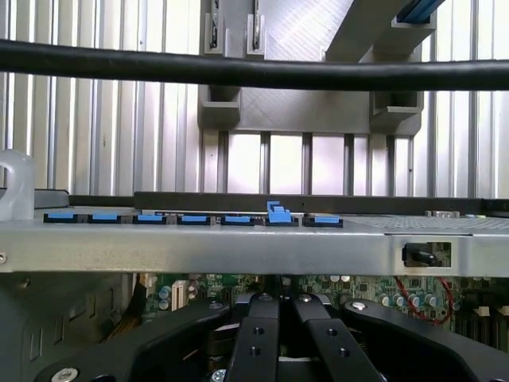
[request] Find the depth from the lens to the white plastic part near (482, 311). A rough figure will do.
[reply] Around 26 centimeters.
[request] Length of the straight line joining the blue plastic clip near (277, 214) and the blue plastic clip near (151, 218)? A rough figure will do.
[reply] I'd say 6 centimeters.
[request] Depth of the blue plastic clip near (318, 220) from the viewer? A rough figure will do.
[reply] The depth is 14 centimeters.
